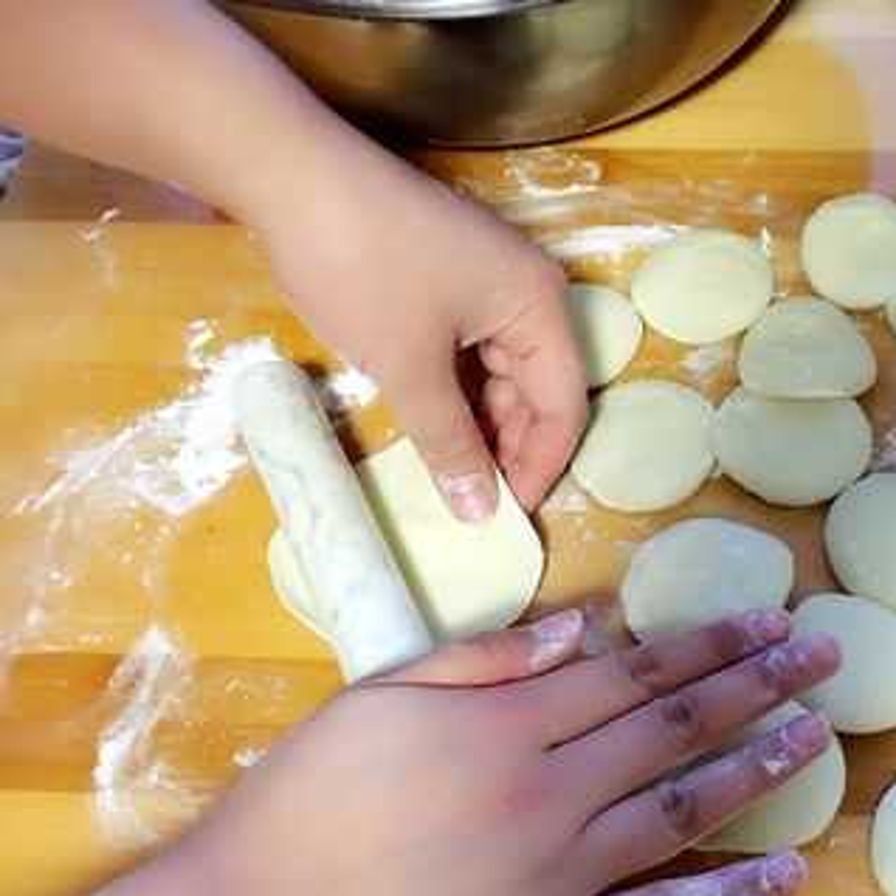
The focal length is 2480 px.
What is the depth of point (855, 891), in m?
0.68
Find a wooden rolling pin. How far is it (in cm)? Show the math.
Location: (328, 522)
Opposite edges: (254, 364), (395, 666)
Size in the image = √((395 - 254)² + (666 - 364)²) = 333 px
Actual size ≈ 9.5 cm
Distance = focal length · actual size / size in the image = 2480 · 9.5 / 333 = 70.8 cm
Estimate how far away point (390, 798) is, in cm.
63.6
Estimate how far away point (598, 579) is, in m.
0.74
